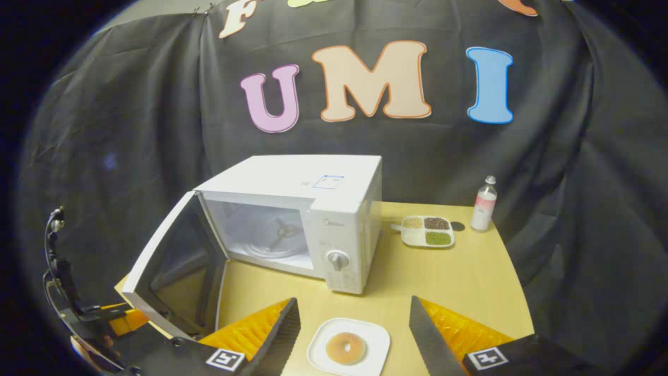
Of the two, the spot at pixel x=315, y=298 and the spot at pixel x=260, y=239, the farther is the spot at pixel x=260, y=239.
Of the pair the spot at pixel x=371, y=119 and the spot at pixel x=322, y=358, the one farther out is the spot at pixel x=371, y=119.
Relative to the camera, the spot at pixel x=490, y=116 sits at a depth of 55.3 centimetres.
